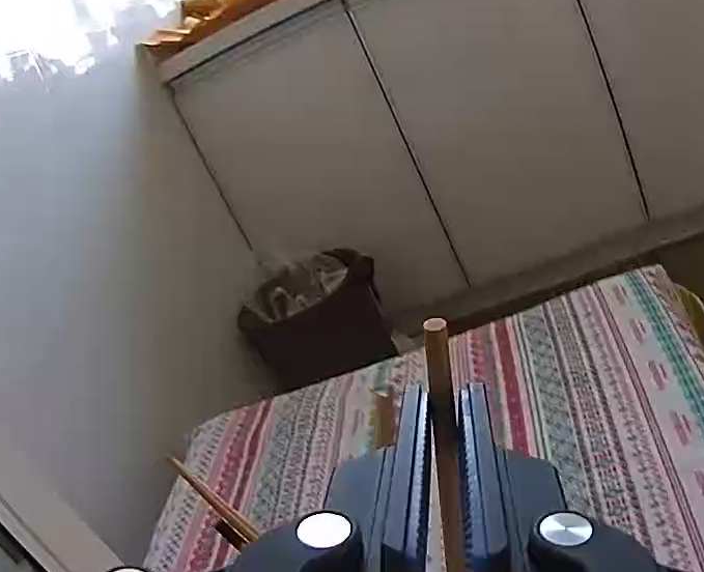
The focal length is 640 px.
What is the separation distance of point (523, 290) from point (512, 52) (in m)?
0.500

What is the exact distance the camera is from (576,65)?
107.2cm

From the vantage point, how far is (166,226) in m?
1.095

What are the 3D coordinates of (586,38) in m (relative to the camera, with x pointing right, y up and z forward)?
(0.418, 0.451, 1.045)

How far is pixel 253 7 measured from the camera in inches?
44.19

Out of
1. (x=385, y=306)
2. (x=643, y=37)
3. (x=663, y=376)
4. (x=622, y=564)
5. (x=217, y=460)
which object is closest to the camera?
(x=622, y=564)

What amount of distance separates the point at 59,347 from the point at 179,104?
2.101 ft

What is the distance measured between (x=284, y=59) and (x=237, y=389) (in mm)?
613

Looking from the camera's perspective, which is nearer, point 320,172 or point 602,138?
point 602,138

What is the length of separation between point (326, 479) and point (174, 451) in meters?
0.372

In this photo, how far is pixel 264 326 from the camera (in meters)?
1.133

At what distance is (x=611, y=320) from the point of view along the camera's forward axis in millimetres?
621

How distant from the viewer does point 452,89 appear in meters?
1.134

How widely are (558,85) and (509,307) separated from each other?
0.470 metres

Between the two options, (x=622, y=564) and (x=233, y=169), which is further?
(x=233, y=169)

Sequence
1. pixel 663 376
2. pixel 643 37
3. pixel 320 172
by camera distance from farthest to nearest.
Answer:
pixel 320 172 > pixel 643 37 > pixel 663 376

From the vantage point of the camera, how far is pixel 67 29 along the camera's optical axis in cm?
95.2

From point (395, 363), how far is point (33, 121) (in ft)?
2.027

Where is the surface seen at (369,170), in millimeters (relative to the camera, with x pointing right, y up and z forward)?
(33, 225, 1237)

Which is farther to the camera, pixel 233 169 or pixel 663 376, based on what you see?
pixel 233 169

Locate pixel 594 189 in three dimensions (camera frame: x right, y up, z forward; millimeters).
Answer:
(474, 190, 1184)

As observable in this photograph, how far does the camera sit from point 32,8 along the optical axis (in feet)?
2.853

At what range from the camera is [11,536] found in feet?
1.571
